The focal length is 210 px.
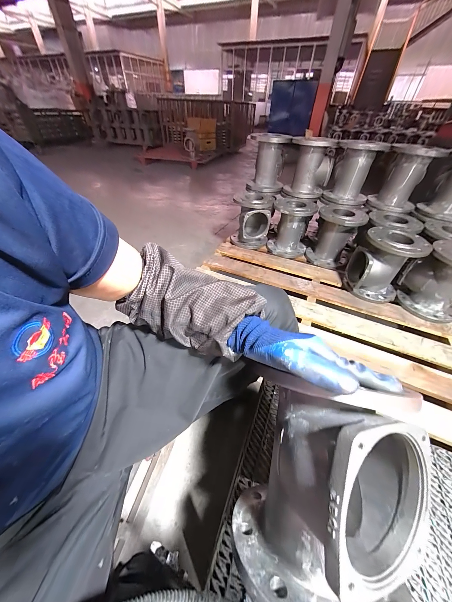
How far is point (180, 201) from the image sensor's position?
6.712ft

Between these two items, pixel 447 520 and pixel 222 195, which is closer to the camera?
pixel 447 520

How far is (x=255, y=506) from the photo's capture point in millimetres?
331

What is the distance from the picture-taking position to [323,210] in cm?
101.0

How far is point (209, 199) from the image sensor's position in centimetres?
219.4

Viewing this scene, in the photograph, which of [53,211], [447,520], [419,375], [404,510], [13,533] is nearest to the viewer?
[53,211]

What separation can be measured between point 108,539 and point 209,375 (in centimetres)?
23.4

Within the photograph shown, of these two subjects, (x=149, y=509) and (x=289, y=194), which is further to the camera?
(x=289, y=194)

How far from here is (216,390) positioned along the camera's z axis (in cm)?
38.9

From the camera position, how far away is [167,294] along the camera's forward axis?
0.956ft

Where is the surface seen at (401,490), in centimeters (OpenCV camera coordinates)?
(21.2, 22.9, 25.4)

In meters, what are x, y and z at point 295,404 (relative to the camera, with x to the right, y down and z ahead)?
(0.094, 0.140, 0.283)

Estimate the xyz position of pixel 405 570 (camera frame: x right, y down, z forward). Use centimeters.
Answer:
(18.0, 27.2, 21.2)

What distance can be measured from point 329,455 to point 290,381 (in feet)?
0.252

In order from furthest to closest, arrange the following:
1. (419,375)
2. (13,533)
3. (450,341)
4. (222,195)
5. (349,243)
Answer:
(222,195) > (349,243) > (450,341) > (419,375) > (13,533)

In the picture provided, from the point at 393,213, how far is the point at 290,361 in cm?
111.6

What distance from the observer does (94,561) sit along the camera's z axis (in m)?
0.248

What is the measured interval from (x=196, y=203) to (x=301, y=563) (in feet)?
7.431

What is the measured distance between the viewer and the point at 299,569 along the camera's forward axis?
24.0 centimetres

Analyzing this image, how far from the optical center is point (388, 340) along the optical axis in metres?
0.756

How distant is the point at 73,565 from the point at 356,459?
329mm

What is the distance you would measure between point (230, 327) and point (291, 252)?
99.2cm
